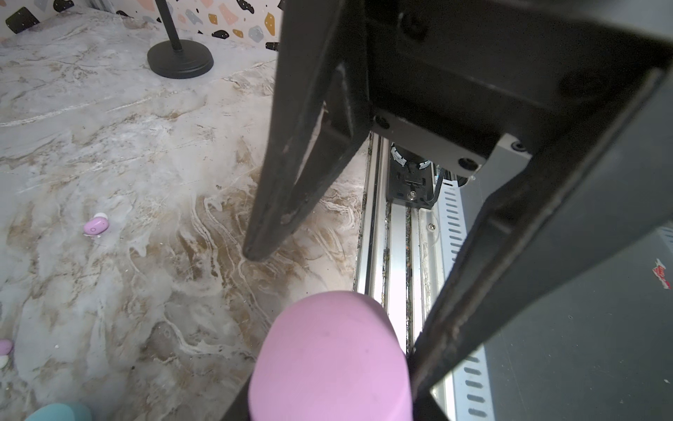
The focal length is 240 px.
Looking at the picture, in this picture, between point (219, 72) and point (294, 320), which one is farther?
point (219, 72)

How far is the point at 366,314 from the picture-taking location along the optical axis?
0.078 m

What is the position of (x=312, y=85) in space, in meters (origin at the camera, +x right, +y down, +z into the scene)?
(-0.005, -0.035, 0.064)

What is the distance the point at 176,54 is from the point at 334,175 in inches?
21.13

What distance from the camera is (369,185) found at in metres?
0.371

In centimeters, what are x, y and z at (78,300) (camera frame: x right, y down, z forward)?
(-25.6, 7.3, 23.7)

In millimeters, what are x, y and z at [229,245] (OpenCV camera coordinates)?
(-125, 27, 287)

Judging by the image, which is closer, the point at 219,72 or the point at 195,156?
the point at 195,156

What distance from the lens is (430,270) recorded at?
309 mm

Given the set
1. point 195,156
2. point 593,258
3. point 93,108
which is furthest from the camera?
point 93,108

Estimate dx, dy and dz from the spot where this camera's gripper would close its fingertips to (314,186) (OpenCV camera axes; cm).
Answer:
(-0.7, -6.4, 0.4)

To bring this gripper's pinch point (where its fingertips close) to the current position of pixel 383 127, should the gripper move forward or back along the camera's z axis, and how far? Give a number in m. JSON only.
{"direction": "forward", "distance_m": 0.020}

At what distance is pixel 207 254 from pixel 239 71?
15.03 inches

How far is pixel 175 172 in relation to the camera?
0.333 meters

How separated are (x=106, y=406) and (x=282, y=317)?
241 mm

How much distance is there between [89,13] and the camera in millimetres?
523

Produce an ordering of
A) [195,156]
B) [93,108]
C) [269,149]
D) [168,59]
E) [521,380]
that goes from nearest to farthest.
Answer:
[269,149], [521,380], [195,156], [93,108], [168,59]

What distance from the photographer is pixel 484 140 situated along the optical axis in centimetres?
9.0

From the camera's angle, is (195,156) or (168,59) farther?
(168,59)

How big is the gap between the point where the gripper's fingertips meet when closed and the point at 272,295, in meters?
0.184

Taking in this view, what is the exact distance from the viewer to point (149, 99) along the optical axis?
1.319 feet

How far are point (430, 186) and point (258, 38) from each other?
0.557 meters

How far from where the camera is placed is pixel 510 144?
0.089 m

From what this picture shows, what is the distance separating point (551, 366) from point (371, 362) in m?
0.334

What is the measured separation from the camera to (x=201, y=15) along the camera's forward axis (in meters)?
0.574

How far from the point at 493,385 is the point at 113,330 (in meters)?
0.387

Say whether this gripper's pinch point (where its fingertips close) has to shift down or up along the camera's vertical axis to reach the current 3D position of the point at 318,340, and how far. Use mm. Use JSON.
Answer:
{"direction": "up", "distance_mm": 18}
